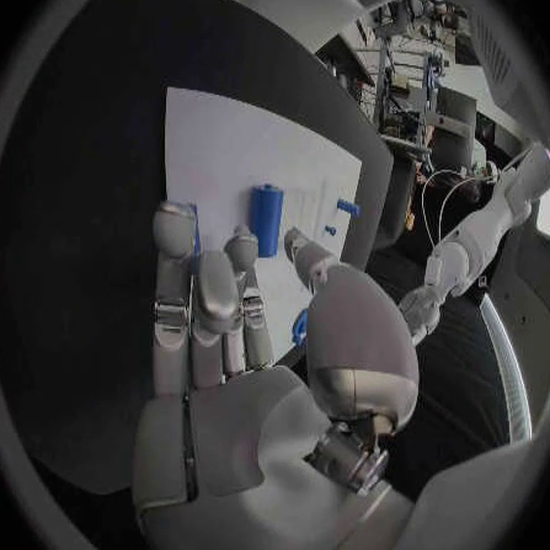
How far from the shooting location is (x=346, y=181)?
0.30 metres

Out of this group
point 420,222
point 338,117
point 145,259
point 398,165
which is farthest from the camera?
point 420,222

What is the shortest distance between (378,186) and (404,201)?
1.02 metres

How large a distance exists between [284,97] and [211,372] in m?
0.22

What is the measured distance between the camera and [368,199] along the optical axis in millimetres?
448

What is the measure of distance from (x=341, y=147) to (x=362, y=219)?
26.0 cm

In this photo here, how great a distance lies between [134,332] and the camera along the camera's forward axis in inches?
5.26

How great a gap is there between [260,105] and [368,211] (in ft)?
1.56

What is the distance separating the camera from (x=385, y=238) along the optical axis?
131.0 cm

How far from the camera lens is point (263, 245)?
174 mm

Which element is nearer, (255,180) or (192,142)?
(192,142)

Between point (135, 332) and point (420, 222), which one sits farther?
point (420, 222)

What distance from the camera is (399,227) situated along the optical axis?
1.25 metres

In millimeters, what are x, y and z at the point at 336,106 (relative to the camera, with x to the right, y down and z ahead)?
(102, -222, 207)

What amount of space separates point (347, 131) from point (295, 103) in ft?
0.49

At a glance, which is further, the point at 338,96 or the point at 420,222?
the point at 420,222

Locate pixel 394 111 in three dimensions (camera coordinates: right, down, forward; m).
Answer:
(0.932, -1.013, 0.839)

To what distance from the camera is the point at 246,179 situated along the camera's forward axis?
15.8 centimetres

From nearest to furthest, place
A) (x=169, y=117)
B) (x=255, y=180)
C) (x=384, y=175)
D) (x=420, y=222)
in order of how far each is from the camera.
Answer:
1. (x=169, y=117)
2. (x=255, y=180)
3. (x=384, y=175)
4. (x=420, y=222)

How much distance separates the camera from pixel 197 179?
0.12m

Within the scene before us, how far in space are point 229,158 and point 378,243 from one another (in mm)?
1514

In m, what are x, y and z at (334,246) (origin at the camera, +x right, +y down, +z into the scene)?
(0.134, -0.051, 0.360)

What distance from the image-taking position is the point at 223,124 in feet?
0.39
